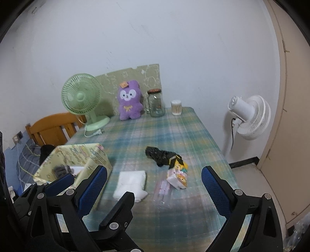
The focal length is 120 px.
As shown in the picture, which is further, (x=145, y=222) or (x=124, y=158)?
(x=124, y=158)

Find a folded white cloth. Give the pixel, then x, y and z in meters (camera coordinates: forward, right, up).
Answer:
[131, 183], at (0.261, -0.052, -0.117)

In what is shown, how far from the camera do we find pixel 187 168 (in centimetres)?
31.0

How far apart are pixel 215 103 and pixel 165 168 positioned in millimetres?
603

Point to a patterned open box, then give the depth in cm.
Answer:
(81,153), 31.3 cm

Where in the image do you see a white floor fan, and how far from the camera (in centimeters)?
(250,116), 51.1 centimeters

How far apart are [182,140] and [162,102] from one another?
270mm

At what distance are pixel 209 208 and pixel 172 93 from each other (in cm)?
62.6

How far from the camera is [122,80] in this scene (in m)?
0.644

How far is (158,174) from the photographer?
31.0 centimetres

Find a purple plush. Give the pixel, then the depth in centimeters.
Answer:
(129,102), 61.3 centimeters

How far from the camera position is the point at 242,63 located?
53.1cm

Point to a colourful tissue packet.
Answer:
(179, 174)

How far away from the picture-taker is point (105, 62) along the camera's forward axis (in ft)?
1.894

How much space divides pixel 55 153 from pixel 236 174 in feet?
4.685

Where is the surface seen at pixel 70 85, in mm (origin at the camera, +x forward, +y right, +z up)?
(438, -402, 232)

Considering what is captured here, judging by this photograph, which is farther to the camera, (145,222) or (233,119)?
(233,119)

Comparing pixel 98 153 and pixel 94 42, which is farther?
pixel 94 42

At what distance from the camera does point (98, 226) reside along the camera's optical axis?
0.607 feet

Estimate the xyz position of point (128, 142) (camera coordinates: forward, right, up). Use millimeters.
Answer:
(466, -103, -33)

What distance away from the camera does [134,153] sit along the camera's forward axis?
400mm

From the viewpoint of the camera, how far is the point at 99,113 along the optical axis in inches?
29.61
